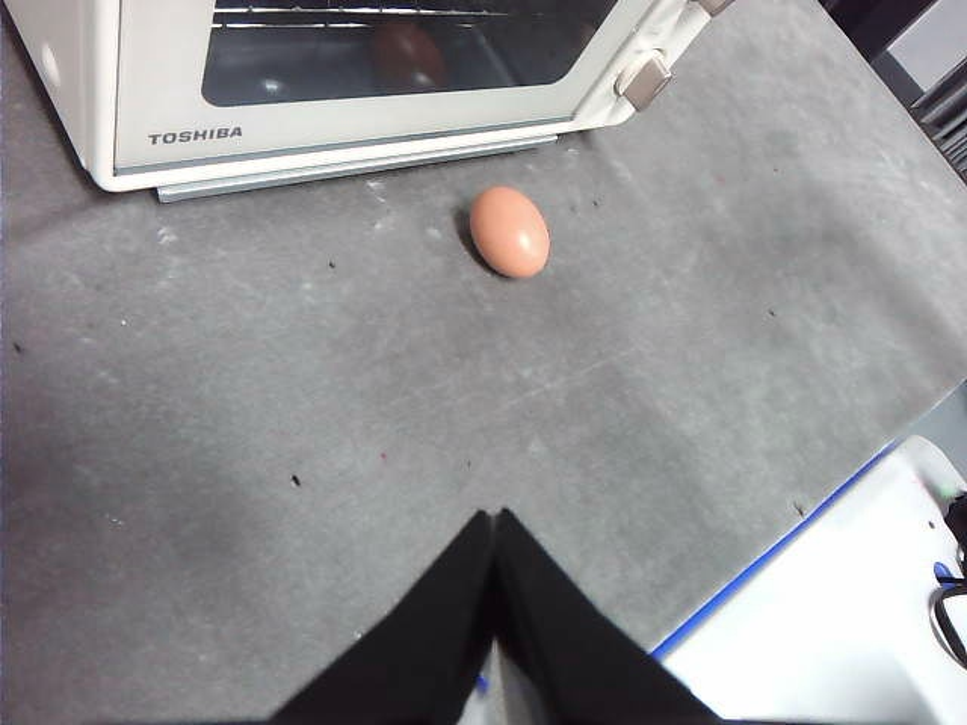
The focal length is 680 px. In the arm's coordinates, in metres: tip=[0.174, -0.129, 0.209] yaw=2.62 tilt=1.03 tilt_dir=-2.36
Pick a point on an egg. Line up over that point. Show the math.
Egg: pixel (509, 231)
Going straight down, the gripper lands at: (300, 704)
Error right in the picture ~ 0.073 m
Error up in the picture ~ 0.250 m
Picture right, in the arm's axes = (cos(yaw), sin(yaw)) = (cos(2.62), sin(2.62)) = (-0.867, 0.498)
Picture up, in the arm's axes = (-sin(yaw), cos(yaw)) = (-0.498, -0.867)
Move = error right * picture right + error up * picture up = 0.073 * (-0.867, 0.498) + 0.250 * (-0.498, -0.867) = (-0.188, -0.180) m
New position = tip + move = (0.174, -0.129) + (-0.188, -0.180) = (-0.014, -0.309) m
Length of the move = sqrt((-0.188)**2 + (-0.180)**2) = 0.260 m
Lined up to begin with (within 0.02 m)? 0.260 >= 0.02, so no
